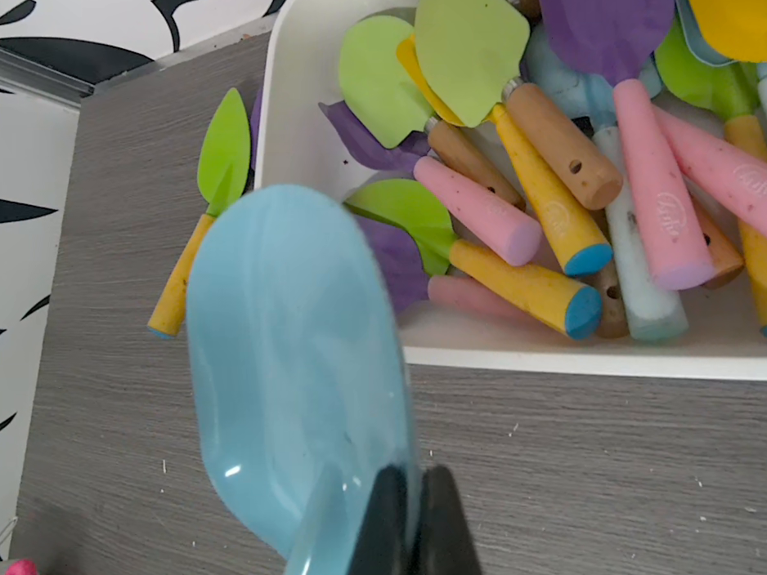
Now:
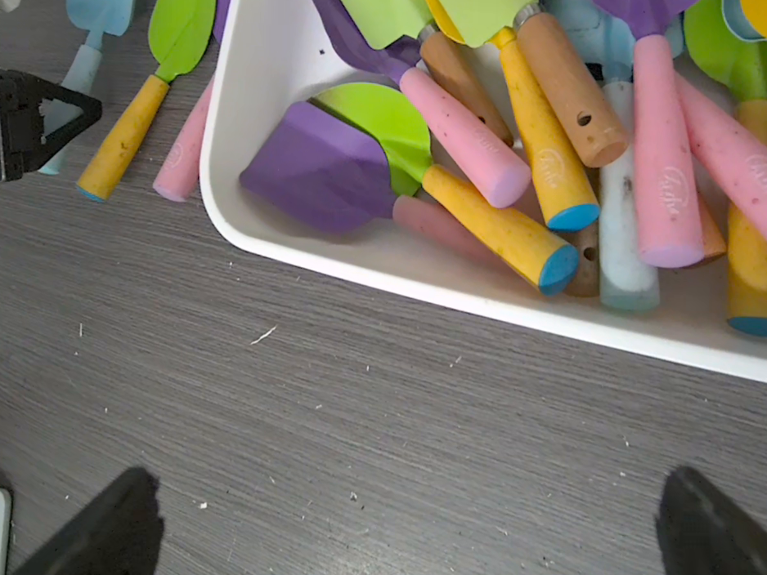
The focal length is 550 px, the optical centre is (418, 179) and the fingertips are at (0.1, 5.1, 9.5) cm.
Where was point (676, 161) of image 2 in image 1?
[667, 187]
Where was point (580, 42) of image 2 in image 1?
[564, 102]
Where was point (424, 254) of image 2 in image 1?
[463, 326]
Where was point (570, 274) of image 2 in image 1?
[596, 315]
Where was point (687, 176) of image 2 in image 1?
[681, 198]
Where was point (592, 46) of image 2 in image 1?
[576, 102]
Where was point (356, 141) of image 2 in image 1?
[386, 234]
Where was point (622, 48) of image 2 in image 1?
[604, 98]
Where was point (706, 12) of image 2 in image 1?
[674, 50]
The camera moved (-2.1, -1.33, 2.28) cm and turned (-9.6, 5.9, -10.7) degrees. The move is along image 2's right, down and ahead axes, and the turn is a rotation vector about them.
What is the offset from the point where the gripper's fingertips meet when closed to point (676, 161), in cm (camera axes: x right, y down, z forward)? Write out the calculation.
Match in image 1: (667, 187)
Lens distortion: small
Without the rotation = (667, 187) rotated by (9.6, -5.9, 10.7) degrees = (606, 136)
Disparity in x = 606 - 676 = -70 px
Pixels from centre = 606 - 418 = 188 px
Depth = (focal length * move right - pixels from centre * move ahead) / disparity = (550 * (-2.1) - 188 * 2.28) / (-70) = (-1155 - 428.64) / (-70) = -1583.64 / (-70) = 22.6 cm
Right of the camera = (x - centre x) * depth / focal length = (676 - 418) * 22.6 / 550 = 10.6 cm
Down from the camera = (y - centre y) * depth / focal length = (161 - 179) * 22.6 / 550 = -0.7 cm
From the fingertips = (right, down, depth) - fingertips = (10.6, -0.7, 22.6) - (0.1, 5.1, 9.5) = (10.5, -5.8, 13.1) cm
Between the fingers? no
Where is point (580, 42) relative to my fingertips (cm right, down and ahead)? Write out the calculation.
Match in image 1: (564, 102)
Lens distortion: small
Without the rotation = (564, 102) rotated by (9.6, -5.9, 10.7) degrees = (529, 32)
Disparity in x = 529 - 580 = -51 px
Pixels from centre = 529 - 418 = 111 px
Depth = (focal length * move right - pixels from centre * move ahead) / disparity = (550 * (-2.1) - 111 * 2.28) / (-51) = (-1155 - 253.08) / (-51) = -1408.08 / (-51) = 27.6 cm
Right of the camera ~ 8.2 cm
Down from the camera ~ -6.4 cm
From the fingertips = (right, down, depth) - fingertips = (8.2, -6.4, 27.6) - (0.1, 5.1, 9.5) = (8.1, -11.5, 18.1) cm
Between the fingers? no
